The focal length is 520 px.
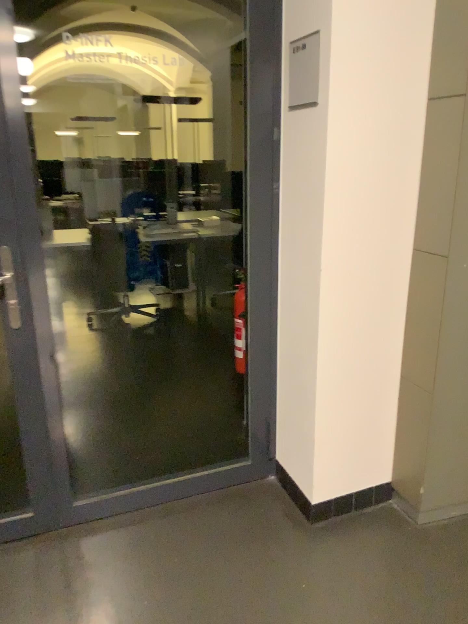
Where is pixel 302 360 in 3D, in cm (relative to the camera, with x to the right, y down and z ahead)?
(27, 21, 198)

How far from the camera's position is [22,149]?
1.70m

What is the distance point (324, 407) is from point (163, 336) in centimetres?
230

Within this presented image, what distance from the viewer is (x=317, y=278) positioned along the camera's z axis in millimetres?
1842

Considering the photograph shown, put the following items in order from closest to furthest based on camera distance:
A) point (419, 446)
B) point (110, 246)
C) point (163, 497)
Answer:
point (419, 446) → point (163, 497) → point (110, 246)

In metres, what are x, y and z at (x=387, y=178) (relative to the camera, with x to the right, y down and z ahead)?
(0.54, -0.44, 1.78)

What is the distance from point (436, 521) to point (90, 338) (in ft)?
9.44

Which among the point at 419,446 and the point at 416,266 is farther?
the point at 419,446

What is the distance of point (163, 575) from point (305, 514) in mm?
604

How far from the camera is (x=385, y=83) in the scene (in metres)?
1.69

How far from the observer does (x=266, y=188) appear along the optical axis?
2.06m

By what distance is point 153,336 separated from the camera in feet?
13.4

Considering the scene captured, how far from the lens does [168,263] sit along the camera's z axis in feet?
15.9

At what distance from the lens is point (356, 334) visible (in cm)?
193

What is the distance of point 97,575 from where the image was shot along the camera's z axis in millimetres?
1824

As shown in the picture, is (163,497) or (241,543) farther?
(163,497)

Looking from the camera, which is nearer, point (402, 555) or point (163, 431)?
point (402, 555)

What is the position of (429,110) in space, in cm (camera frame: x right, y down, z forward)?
(65, -65, 171)

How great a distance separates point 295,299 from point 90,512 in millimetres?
1188

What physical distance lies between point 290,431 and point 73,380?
178 centimetres

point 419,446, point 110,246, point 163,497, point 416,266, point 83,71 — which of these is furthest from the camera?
point 110,246

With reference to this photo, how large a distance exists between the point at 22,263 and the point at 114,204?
325 centimetres

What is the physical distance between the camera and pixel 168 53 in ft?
5.75
